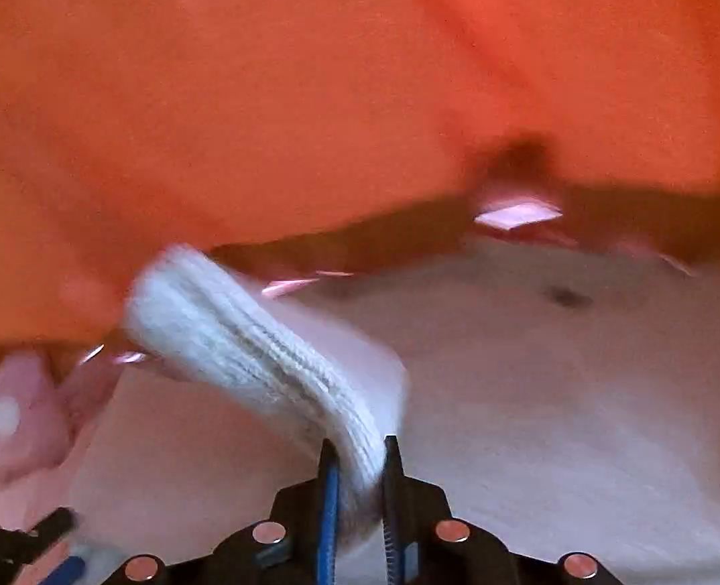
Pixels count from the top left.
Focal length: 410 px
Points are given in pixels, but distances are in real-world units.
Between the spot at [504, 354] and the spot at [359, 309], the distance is 11.8 cm.
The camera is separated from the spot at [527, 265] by 29.0 cm.
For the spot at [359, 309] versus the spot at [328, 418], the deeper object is the spot at [359, 309].
